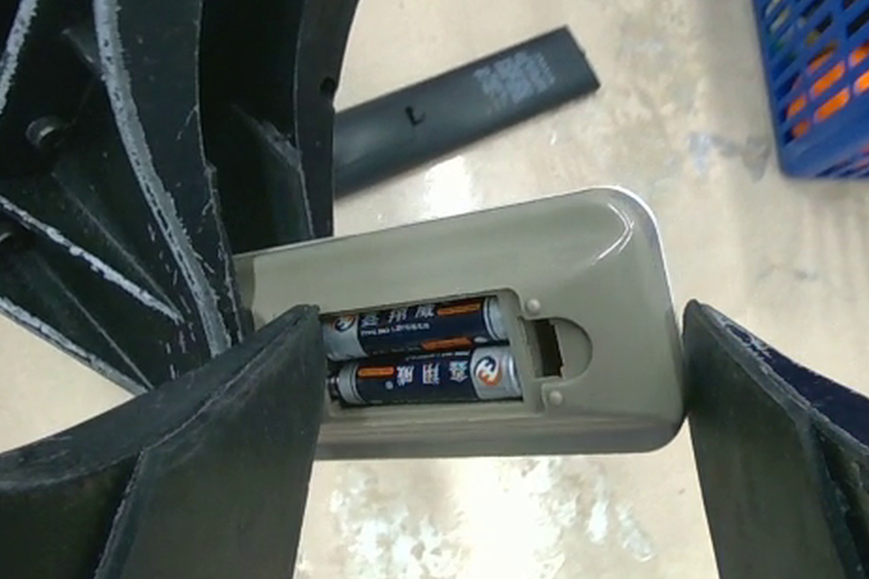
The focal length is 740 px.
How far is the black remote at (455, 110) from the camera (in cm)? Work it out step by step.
True size ≈ 4.5 cm
Endpoints: (441, 75), (469, 144)
Apparent size = √((469 − 441)² + (144 − 75)²) = 74 px
Distance = focal length × true size / apparent size = 740 × 4.5 / 74 = 45.0 cm
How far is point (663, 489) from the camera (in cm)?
40.4
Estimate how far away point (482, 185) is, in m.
0.438
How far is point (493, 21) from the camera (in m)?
0.472
